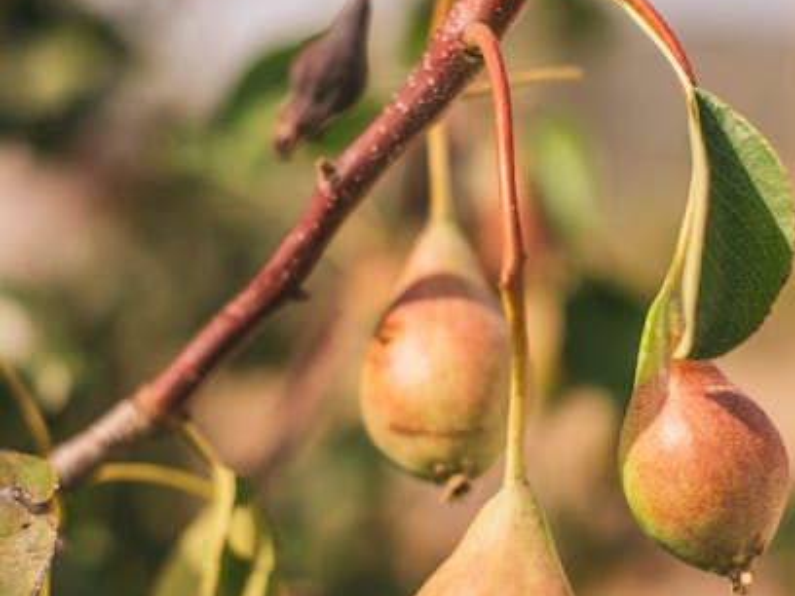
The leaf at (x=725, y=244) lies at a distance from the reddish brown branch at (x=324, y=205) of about 5.9cm.
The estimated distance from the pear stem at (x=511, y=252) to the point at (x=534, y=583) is 4.3cm.
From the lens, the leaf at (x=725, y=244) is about 27.5cm away.
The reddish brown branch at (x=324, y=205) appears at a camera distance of 30.3cm.
